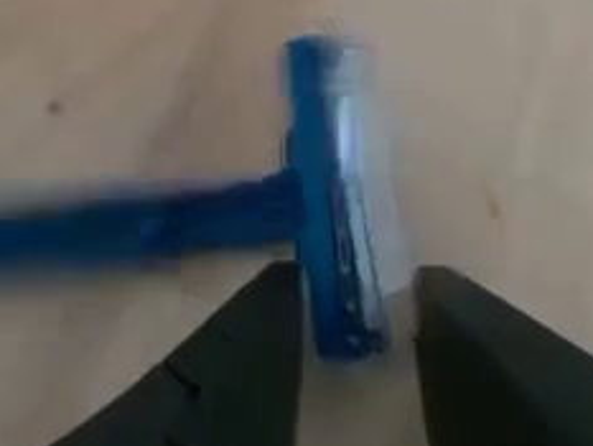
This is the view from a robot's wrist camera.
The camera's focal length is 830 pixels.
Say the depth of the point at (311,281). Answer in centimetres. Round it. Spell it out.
eleven centimetres

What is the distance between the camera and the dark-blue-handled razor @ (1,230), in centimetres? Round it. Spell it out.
eleven centimetres

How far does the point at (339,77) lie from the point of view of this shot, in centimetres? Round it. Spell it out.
twelve centimetres

